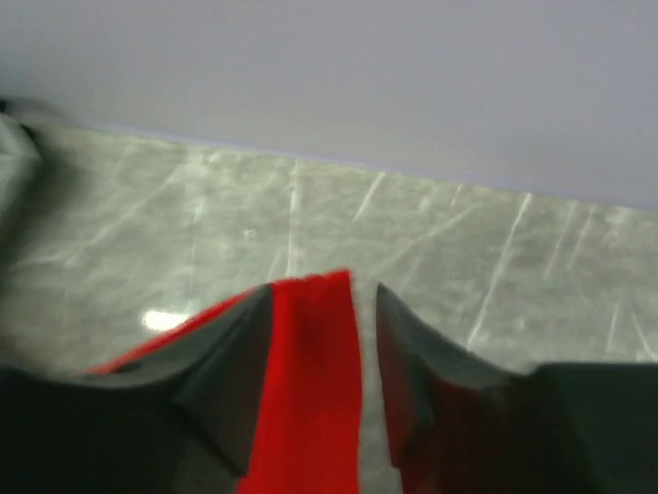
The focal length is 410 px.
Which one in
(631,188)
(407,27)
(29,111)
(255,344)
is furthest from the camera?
(29,111)

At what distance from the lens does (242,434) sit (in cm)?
10.6

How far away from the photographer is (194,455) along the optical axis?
2.87 inches

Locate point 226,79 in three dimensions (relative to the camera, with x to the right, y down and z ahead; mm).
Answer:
(-94, -140, 342)

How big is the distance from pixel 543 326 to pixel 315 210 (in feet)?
0.80

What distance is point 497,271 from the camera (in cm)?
38.8

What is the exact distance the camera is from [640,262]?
0.38 metres

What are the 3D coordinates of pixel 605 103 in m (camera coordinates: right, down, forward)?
(0.188, -0.099, 0.281)

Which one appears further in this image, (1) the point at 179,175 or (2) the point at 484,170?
(1) the point at 179,175

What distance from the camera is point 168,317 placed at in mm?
398

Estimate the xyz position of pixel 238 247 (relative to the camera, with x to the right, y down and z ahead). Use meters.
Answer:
(-0.101, 0.002, 0.414)

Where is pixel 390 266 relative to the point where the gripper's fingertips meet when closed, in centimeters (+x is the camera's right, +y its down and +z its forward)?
(5.7, 0.2, 24.8)

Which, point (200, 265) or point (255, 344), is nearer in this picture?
point (255, 344)

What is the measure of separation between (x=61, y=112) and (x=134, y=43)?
8.15 inches

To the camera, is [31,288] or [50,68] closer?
[50,68]

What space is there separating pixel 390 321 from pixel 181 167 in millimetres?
399

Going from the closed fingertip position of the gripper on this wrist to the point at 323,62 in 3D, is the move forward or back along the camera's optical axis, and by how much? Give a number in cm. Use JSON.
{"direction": "forward", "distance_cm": 15.0}

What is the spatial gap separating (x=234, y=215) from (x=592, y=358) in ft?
1.21

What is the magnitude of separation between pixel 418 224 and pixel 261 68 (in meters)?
0.20

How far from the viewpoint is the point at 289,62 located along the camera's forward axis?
307mm

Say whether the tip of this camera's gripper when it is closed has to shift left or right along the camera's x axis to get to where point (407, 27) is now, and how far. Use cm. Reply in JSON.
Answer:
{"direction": "right", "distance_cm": 5.0}

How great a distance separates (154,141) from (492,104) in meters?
0.36

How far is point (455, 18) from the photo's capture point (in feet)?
0.79

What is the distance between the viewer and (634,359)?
35.8 centimetres

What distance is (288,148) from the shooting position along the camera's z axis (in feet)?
1.41

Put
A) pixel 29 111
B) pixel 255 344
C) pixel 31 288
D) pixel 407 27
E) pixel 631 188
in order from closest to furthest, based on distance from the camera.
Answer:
pixel 255 344, pixel 407 27, pixel 631 188, pixel 31 288, pixel 29 111

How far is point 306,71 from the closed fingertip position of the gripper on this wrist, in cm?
22.5
